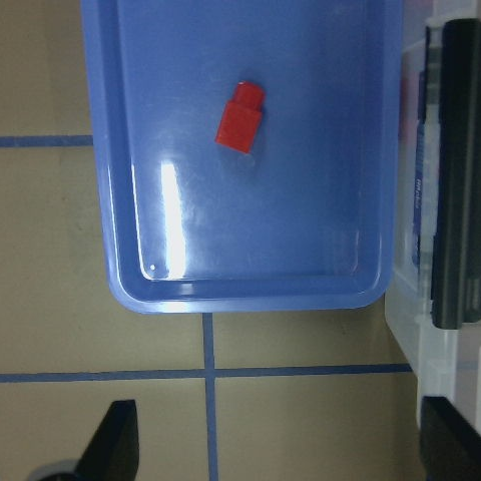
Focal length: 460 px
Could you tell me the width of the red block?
roughly 0.031 m
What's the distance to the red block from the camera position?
Roughly 0.396 m.
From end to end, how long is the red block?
Around 0.058 m long.
